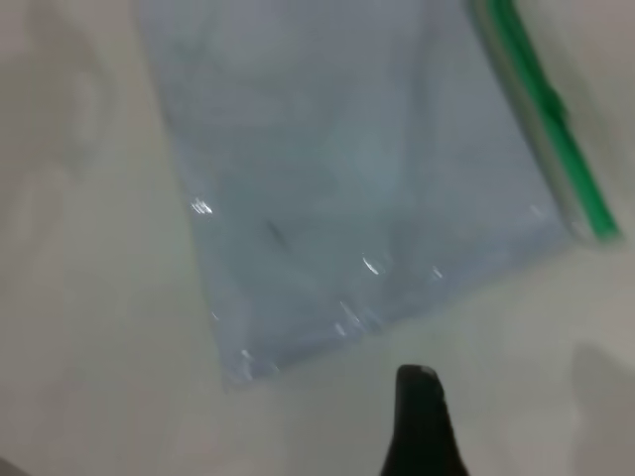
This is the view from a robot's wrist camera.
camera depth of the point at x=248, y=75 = 38.5 cm
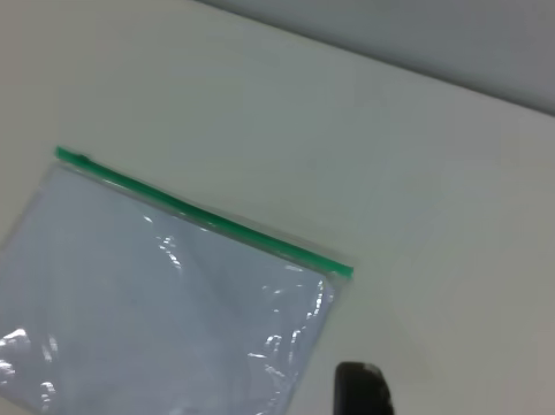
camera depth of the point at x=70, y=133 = 71.8 cm
